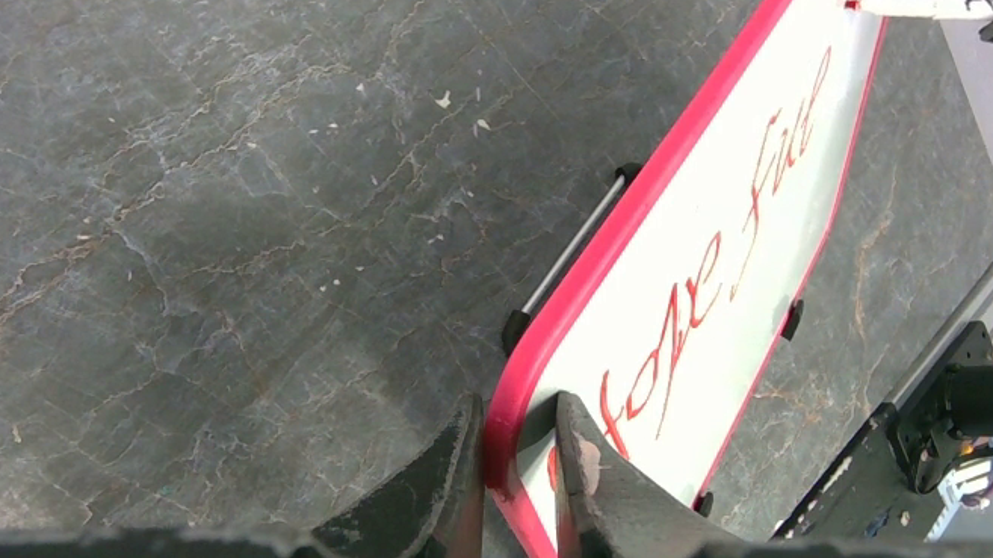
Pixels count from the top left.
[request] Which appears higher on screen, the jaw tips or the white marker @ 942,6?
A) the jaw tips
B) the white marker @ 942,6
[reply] B) the white marker @ 942,6
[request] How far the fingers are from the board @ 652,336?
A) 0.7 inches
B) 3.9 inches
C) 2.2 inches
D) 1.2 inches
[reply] C) 2.2 inches
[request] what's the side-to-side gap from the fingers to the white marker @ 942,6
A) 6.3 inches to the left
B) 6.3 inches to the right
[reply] B) 6.3 inches to the right
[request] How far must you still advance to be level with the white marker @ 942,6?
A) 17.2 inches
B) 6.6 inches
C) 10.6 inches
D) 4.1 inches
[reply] B) 6.6 inches
